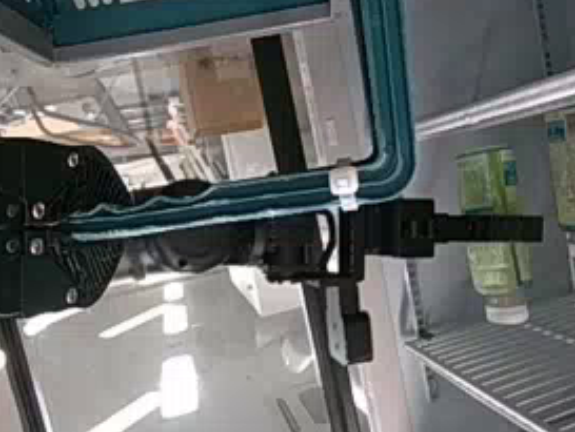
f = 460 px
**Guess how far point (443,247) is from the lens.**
0.661 meters

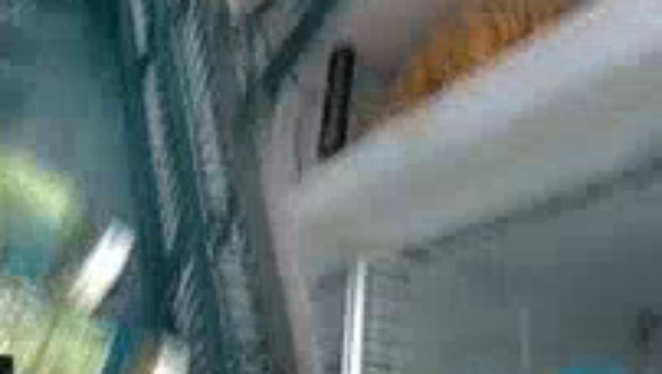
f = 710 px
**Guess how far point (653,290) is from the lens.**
0.588 meters

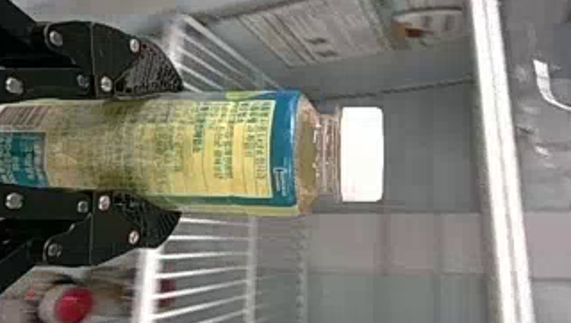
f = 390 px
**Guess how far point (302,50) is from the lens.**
0.486 meters

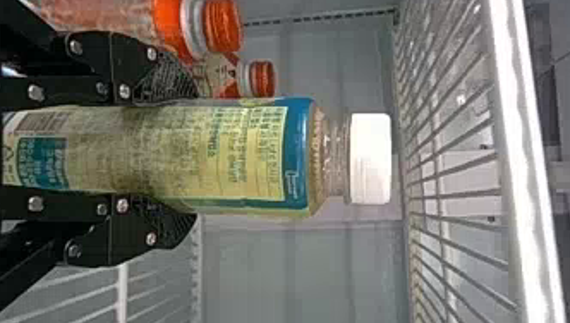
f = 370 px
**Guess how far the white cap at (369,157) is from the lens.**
0.151 meters

